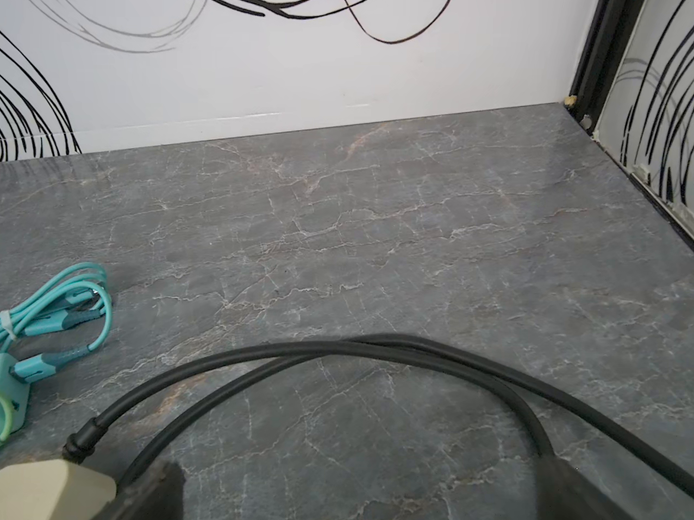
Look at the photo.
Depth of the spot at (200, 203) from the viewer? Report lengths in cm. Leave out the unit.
34.5
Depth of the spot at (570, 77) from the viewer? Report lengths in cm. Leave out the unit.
41.9
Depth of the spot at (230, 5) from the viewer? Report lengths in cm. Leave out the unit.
38.3
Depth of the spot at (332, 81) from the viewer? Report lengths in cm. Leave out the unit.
42.6
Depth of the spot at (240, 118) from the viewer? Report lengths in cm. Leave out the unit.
45.4
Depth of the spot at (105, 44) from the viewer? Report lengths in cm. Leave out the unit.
40.8
